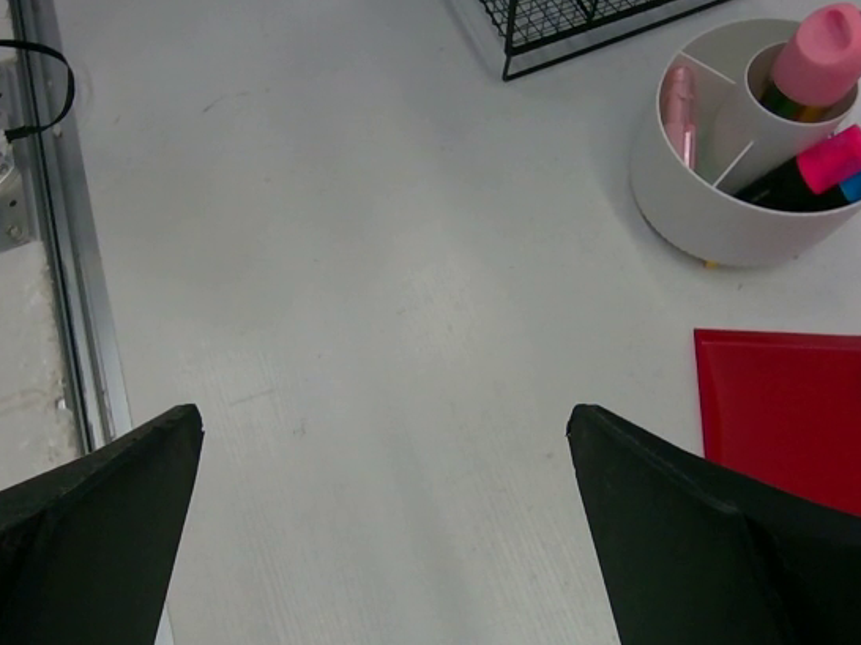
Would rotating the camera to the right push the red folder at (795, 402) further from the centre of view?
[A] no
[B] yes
[A]
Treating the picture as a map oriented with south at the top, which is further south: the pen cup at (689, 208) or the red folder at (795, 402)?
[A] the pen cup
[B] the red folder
[A]
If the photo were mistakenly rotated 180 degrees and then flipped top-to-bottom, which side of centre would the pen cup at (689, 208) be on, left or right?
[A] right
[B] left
[B]
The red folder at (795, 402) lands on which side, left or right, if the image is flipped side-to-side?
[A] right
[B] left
[B]
